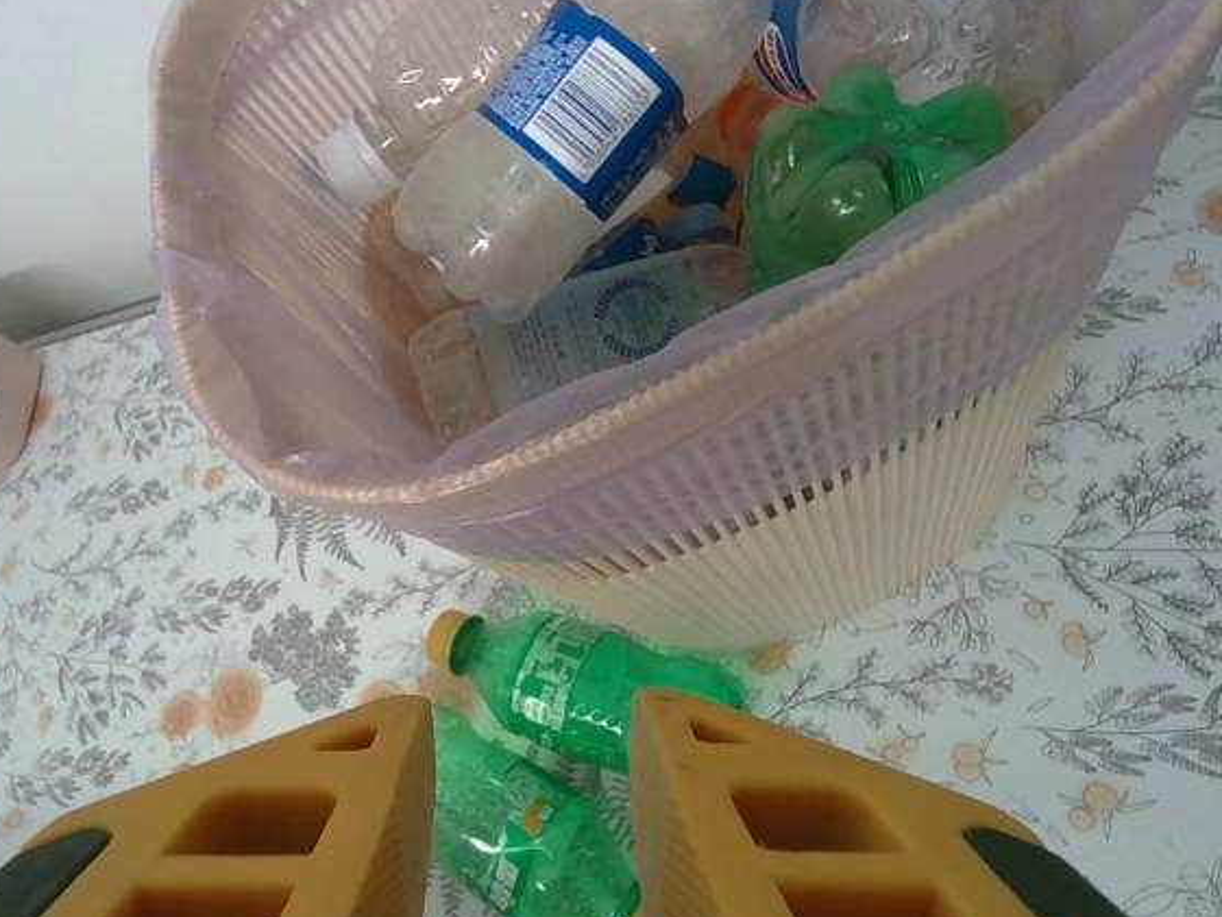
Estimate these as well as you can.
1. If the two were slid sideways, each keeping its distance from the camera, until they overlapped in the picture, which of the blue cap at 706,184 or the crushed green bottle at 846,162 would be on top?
The crushed green bottle.
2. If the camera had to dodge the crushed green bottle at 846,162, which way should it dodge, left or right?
Left.
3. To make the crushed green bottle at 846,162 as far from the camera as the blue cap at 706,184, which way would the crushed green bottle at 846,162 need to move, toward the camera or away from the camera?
Away from the camera.
